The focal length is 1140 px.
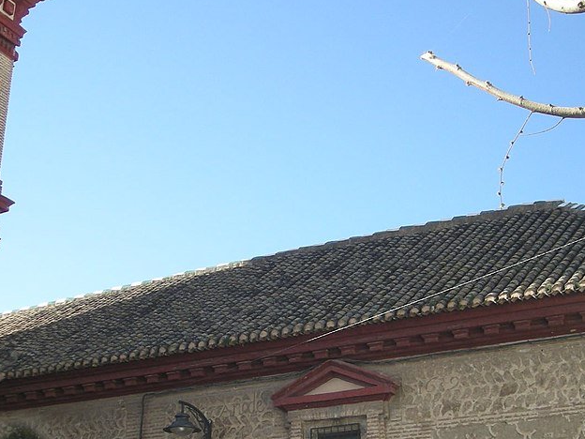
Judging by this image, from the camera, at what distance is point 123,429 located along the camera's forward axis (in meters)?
17.0

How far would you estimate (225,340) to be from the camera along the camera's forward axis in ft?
52.5

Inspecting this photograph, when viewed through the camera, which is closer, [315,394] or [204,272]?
[315,394]

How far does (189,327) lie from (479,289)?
4.85 meters

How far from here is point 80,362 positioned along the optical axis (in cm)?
1710

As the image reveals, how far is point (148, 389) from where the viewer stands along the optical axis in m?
16.9

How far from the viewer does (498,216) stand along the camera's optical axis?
61.3ft

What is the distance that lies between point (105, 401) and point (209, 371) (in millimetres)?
2004

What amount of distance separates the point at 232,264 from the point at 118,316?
247cm

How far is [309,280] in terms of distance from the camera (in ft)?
60.3

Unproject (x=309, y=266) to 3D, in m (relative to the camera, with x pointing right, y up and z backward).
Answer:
(0.29, -0.80, -19.26)

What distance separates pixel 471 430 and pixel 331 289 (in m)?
3.85

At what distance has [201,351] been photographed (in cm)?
1624

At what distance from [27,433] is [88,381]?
1549 mm

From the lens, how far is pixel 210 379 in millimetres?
16417

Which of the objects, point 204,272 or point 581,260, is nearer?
point 581,260

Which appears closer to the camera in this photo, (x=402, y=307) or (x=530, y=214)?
(x=402, y=307)

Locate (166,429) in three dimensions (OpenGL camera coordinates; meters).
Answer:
(-1.70, -2.83, -15.28)

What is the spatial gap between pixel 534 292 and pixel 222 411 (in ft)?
16.1

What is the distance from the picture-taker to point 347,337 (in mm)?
15320

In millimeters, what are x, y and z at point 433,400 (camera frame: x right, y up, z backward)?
(1816, -2322, -14641)
